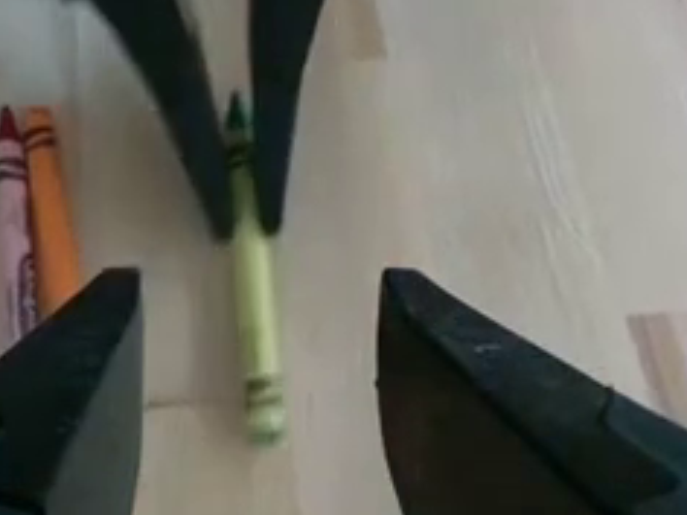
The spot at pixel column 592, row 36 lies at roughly 0.28 meters from the camera.
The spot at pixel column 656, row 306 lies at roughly 0.25 meters from the camera.
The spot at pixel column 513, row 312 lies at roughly 0.24 meters from the camera.
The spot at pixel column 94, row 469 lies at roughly 0.07 meters from the camera.
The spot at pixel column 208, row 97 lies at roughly 0.21 meters from the camera.
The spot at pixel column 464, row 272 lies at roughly 0.24 meters from the camera.
